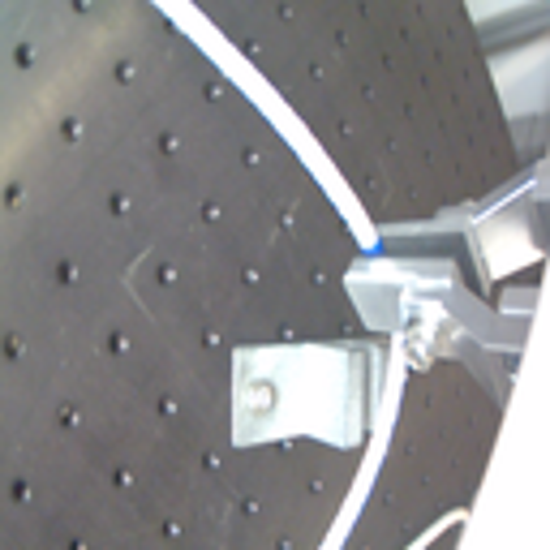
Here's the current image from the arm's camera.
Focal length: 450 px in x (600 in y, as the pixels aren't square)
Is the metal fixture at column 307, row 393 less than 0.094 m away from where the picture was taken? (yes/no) No.
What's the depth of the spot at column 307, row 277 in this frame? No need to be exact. Roughly 0.20 m.
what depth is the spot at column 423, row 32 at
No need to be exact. Roughly 0.25 m.
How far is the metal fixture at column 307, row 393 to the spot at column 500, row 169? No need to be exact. Roughly 0.22 m.
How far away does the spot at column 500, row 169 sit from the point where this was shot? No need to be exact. Roughly 0.31 m.
